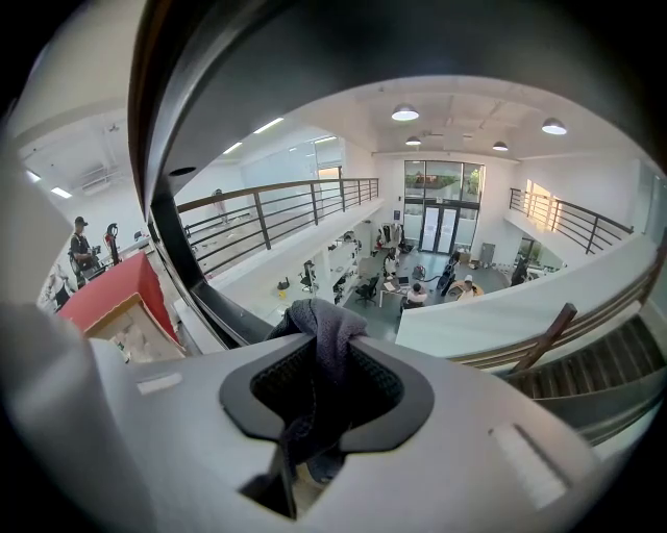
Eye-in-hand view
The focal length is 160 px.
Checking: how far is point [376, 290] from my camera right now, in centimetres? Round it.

~452 centimetres

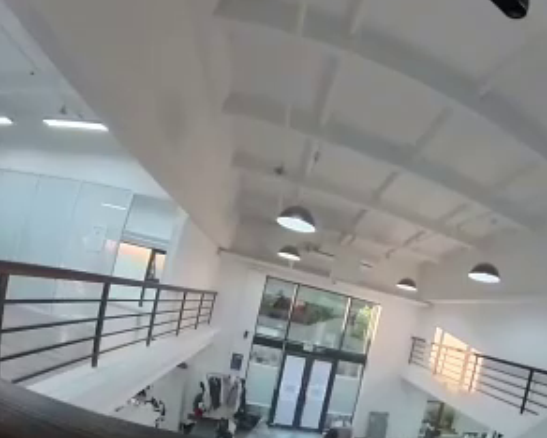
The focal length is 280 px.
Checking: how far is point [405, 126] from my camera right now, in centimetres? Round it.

~312 centimetres

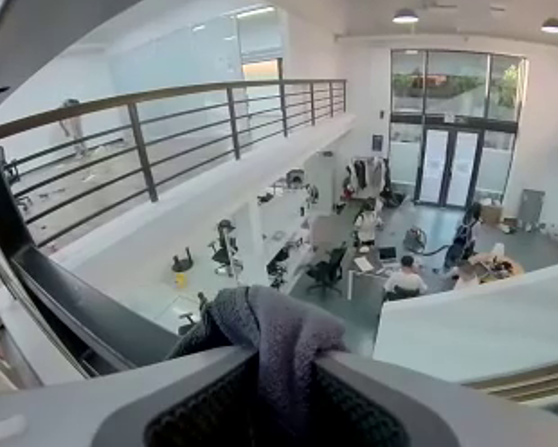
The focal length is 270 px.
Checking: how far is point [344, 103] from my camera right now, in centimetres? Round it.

~594 centimetres

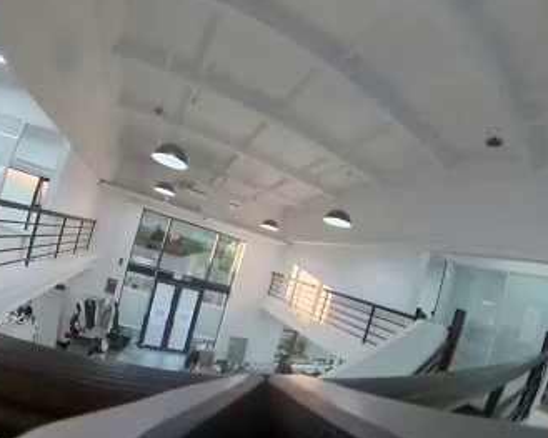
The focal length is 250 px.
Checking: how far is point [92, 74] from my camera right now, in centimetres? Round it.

~260 centimetres

